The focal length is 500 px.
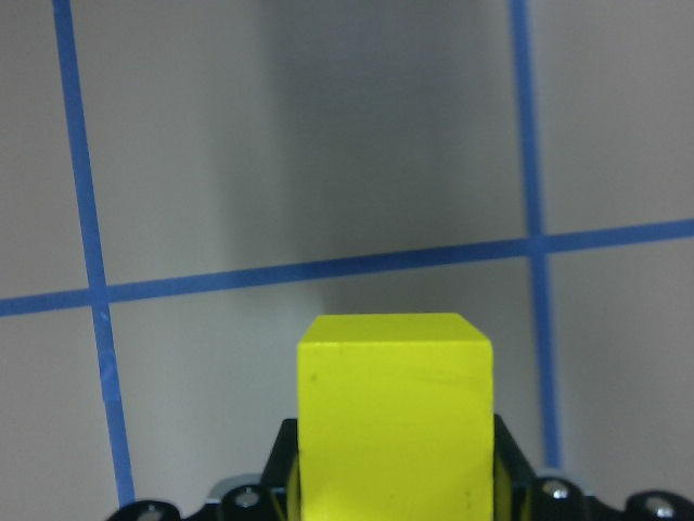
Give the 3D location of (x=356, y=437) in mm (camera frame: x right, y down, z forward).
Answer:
(2, 45, 129)

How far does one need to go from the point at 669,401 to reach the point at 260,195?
248 millimetres

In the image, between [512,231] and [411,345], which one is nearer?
[411,345]

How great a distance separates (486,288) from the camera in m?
0.271

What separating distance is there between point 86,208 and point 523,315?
0.244 metres

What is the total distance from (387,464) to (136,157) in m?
0.220

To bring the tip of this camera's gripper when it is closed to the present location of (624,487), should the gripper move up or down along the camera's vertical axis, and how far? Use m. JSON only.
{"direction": "down", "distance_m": 0.066}

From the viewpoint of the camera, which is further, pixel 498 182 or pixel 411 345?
pixel 498 182

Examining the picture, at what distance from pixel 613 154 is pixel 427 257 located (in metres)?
0.112

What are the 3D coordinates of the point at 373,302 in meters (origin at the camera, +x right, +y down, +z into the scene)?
(0.013, 0.022, 0.273)

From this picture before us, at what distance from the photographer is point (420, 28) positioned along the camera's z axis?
26.6 centimetres

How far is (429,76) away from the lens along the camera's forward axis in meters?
0.267

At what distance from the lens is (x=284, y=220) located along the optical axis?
0.273 metres

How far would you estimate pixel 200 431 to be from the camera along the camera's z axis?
0.912 feet

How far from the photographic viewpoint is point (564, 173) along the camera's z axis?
10.54 inches

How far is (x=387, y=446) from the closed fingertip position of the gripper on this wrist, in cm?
3.3

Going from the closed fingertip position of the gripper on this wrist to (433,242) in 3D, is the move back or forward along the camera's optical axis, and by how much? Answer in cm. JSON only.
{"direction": "forward", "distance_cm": 11.1}

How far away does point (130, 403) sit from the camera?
0.913 feet

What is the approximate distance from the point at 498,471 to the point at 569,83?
21.6 cm

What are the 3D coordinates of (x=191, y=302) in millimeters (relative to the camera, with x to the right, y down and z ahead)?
(-87, 22, 275)

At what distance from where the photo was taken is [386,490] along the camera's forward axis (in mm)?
130

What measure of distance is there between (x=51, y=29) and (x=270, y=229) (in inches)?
6.30

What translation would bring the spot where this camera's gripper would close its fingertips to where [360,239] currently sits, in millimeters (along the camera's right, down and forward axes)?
(-7, -70, 112)

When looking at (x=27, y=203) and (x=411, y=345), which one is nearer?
(x=411, y=345)

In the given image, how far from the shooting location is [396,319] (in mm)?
167
